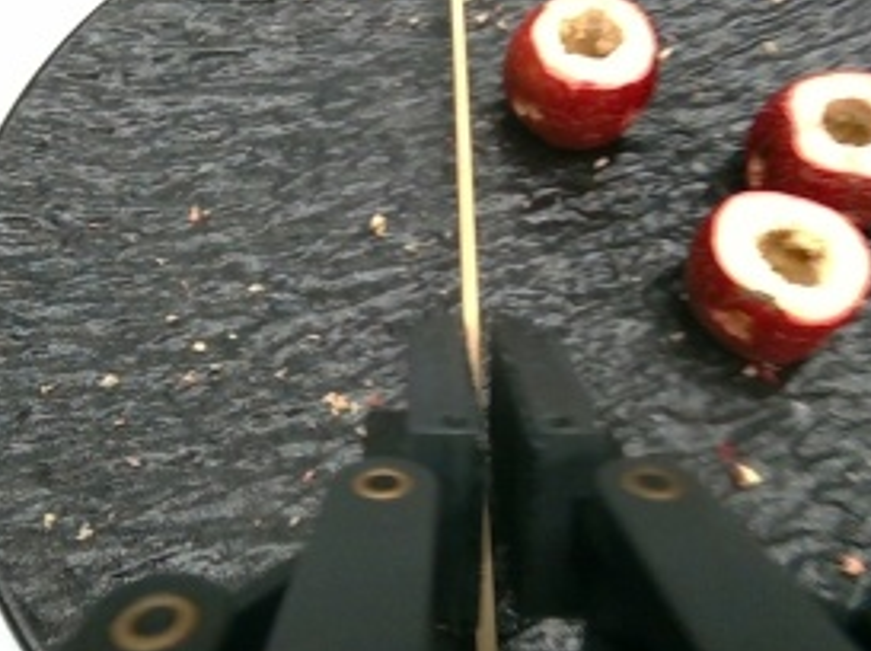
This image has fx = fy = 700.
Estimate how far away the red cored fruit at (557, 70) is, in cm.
13.5
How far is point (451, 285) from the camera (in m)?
0.131
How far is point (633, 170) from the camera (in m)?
0.145
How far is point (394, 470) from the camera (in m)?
0.072
